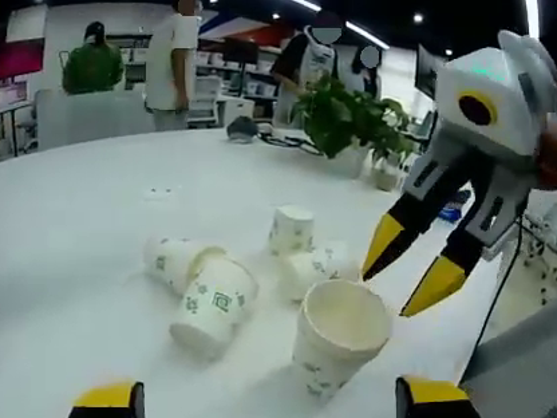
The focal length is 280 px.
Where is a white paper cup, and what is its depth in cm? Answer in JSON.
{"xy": [221, 295], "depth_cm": 26.3}
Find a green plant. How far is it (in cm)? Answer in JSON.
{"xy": [343, 118], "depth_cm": 71.8}
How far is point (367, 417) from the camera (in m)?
0.233
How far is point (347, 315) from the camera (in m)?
0.241
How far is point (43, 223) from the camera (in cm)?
40.1
